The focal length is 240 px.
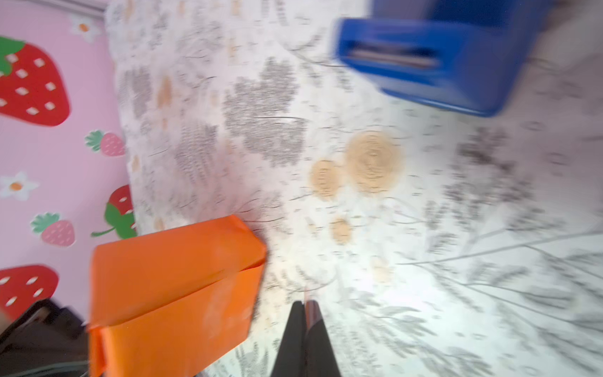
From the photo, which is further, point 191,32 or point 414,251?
point 191,32

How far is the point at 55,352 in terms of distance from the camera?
212 millimetres

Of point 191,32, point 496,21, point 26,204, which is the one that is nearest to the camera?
point 496,21

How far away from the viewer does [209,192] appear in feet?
1.09

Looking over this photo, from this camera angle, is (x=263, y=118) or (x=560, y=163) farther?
(x=263, y=118)

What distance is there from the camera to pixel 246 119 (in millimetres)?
246

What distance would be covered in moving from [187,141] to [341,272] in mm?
294

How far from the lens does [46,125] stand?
0.59 m

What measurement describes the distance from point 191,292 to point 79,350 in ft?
0.38

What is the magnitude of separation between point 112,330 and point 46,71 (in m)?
0.73

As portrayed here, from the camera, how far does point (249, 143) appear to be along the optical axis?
9.77 inches

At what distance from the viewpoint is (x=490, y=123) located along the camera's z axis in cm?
11.0

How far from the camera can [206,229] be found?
259 millimetres

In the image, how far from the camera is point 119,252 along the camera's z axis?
21.1cm

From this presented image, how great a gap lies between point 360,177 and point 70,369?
0.930 ft

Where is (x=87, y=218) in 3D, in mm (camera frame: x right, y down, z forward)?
(-582, 75, 662)

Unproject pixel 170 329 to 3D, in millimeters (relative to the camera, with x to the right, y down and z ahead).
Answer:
(-108, 109, 203)

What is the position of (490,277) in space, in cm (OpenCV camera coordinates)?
(9.6, 4.2, 12.1)

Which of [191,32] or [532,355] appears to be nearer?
[532,355]

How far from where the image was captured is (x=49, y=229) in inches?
24.10

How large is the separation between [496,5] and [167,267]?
0.25 meters

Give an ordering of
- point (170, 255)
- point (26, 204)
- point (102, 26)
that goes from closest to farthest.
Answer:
point (170, 255)
point (26, 204)
point (102, 26)

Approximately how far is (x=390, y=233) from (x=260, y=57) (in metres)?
0.18
